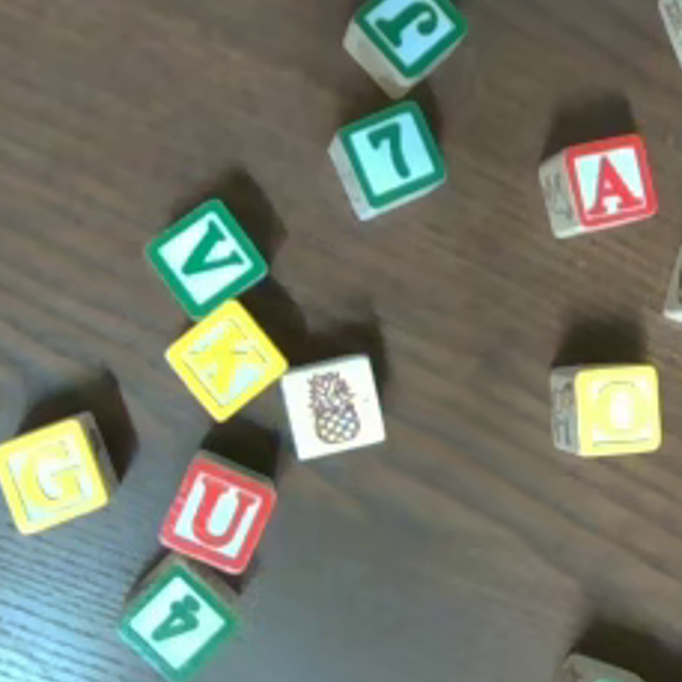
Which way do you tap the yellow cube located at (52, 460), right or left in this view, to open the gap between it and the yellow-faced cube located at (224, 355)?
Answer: Left
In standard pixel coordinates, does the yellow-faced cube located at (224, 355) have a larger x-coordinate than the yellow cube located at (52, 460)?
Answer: Yes
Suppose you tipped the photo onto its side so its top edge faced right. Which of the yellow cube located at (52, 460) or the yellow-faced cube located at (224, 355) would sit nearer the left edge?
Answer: The yellow cube
